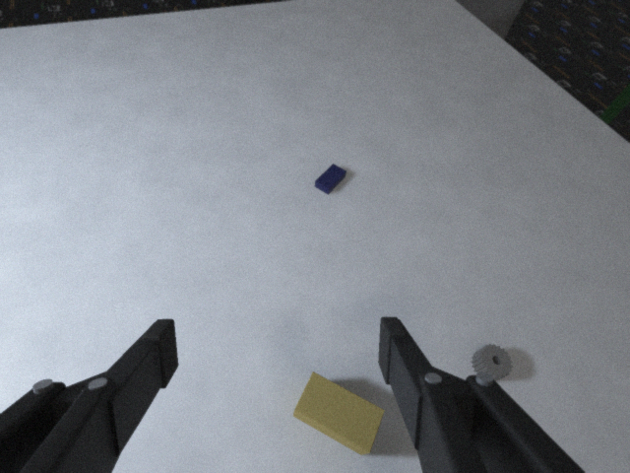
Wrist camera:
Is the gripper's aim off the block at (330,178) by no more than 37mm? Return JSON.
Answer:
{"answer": false}
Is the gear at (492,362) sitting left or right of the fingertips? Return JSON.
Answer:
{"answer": "right"}
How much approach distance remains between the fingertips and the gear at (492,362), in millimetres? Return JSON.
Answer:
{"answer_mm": 211}
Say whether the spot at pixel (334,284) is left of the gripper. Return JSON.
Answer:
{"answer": false}
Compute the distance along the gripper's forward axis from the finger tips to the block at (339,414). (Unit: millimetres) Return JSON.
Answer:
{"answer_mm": 152}
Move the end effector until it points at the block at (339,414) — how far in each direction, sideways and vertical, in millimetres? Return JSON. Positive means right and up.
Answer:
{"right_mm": 42, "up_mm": -164}
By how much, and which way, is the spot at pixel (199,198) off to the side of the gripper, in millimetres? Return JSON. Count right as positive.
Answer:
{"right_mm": -139}
